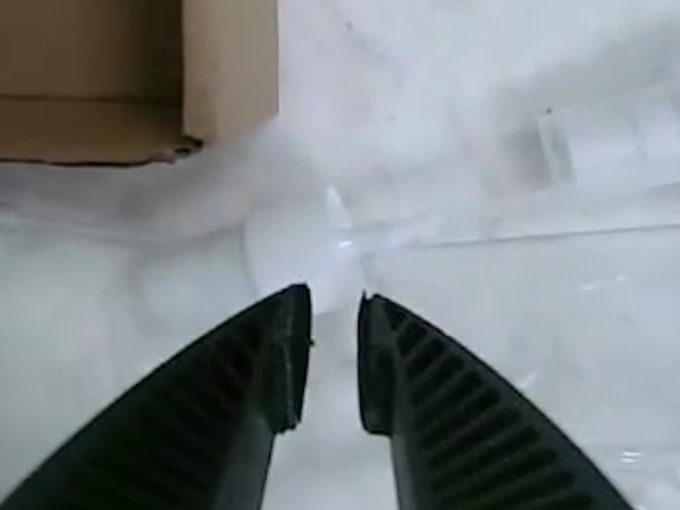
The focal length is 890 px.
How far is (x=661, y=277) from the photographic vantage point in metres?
0.183

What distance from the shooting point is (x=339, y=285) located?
17.9cm

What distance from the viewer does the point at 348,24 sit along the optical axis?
18.0cm

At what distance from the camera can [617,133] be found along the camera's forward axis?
17.0 centimetres

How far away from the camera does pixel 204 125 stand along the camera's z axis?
0.433 feet

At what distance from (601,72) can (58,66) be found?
0.110 meters

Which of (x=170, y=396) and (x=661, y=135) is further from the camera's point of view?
(x=661, y=135)

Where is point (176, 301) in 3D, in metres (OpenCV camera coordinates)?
(-0.032, 0.009, 0.178)

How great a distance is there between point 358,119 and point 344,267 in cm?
3.2

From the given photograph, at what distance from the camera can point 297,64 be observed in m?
0.183

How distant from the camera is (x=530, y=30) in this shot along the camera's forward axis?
17.7 cm

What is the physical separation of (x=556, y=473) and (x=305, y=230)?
0.081 m

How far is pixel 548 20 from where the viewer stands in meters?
0.176

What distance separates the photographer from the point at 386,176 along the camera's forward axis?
186 mm

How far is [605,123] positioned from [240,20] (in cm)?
7.4

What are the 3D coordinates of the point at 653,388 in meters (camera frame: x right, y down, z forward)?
(0.066, 0.028, 0.188)

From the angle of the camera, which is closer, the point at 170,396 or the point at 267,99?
the point at 170,396

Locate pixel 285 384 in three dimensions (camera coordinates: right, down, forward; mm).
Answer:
(-8, 19, 130)

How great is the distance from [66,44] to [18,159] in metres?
0.055

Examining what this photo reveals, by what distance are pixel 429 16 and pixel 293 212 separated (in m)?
0.049

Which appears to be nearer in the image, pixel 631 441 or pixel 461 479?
pixel 461 479
